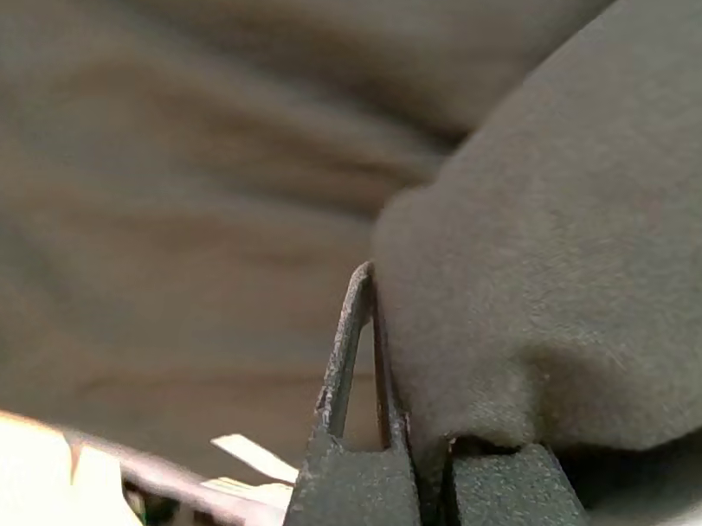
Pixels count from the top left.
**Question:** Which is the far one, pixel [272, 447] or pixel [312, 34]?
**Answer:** pixel [272, 447]

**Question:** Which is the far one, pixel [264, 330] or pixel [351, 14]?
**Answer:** pixel [264, 330]

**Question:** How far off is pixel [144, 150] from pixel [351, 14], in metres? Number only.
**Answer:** 0.100

